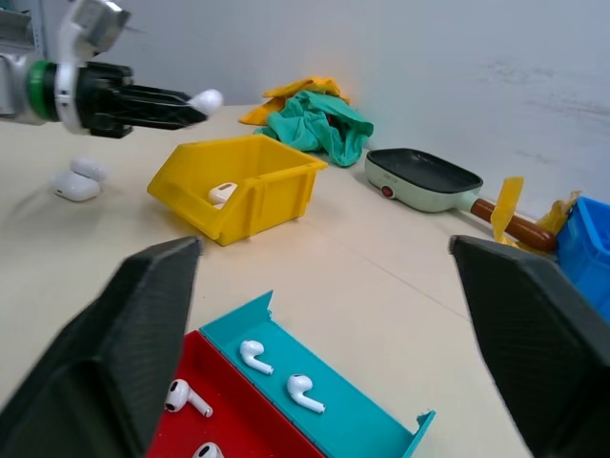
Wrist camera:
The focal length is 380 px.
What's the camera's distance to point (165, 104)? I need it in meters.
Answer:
0.334m
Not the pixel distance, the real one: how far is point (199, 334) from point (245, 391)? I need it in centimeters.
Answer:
5.1cm
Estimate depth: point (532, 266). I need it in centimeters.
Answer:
7.2cm
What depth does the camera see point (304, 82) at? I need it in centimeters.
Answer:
82.8cm
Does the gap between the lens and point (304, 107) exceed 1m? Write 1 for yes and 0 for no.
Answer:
0
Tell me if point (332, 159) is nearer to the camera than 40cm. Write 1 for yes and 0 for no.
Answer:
0
